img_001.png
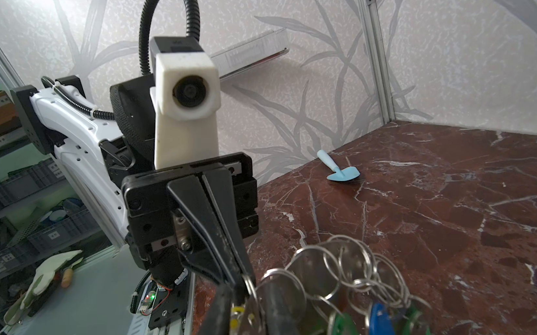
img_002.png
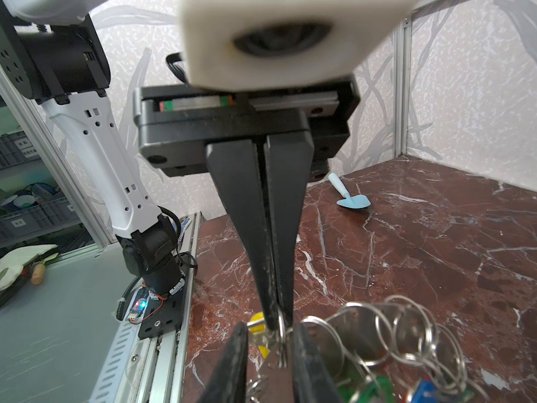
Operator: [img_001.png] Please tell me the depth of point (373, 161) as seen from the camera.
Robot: Roughly 59.8 cm.
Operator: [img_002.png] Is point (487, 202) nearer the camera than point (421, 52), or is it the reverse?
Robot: Point (487, 202), I think.
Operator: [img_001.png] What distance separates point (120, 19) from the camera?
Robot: The depth is 56.8 cm.
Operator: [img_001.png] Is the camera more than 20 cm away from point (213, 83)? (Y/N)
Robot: N
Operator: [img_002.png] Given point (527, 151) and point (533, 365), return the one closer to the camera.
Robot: Pretty sure it's point (533, 365).
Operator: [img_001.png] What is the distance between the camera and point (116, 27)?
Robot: Maybe 57.0 cm.
